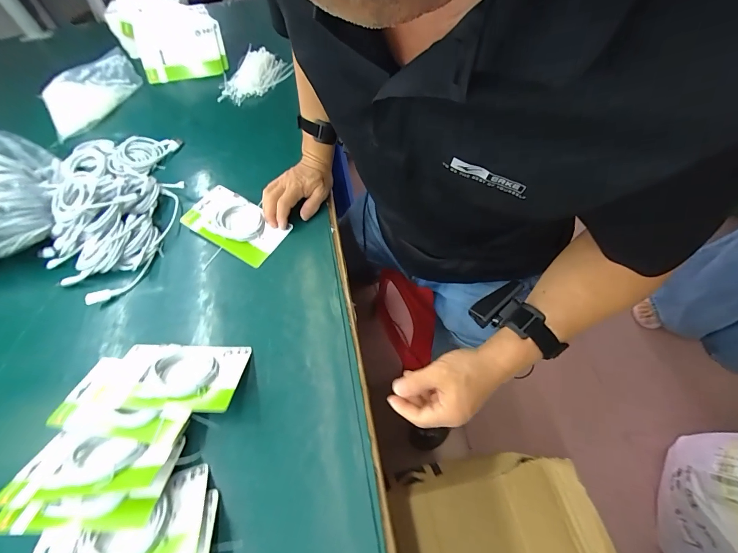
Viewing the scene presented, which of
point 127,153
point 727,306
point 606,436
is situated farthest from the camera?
point 606,436

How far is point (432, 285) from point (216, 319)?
0.375 meters

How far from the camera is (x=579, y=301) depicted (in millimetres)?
360

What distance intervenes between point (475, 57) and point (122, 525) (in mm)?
539

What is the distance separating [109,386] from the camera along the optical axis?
46.1 cm

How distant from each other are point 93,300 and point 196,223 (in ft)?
0.651

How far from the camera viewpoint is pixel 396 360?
1.218 metres

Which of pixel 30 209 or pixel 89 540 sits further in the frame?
pixel 30 209

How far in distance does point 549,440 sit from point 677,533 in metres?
0.346

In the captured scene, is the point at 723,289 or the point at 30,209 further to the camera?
the point at 723,289

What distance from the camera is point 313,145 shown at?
1.990 feet

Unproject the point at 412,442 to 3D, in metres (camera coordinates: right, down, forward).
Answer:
(0.138, 0.523, 1.075)

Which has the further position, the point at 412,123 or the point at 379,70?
the point at 412,123

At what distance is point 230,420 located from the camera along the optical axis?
0.453 meters

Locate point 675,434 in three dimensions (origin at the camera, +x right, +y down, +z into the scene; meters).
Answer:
(0.981, 0.504, 1.092)

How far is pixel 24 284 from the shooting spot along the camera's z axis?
683 mm

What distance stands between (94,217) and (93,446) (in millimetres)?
375

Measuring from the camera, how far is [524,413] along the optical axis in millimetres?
1189

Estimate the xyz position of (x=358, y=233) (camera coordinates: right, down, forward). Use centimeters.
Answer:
(-2.2, -9.5, 75.3)

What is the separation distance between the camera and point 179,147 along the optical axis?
0.740 meters

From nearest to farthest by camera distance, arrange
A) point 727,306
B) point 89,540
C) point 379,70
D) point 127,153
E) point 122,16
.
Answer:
point 379,70
point 89,540
point 127,153
point 122,16
point 727,306

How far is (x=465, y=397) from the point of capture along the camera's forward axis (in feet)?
1.227

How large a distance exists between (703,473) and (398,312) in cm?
87.7
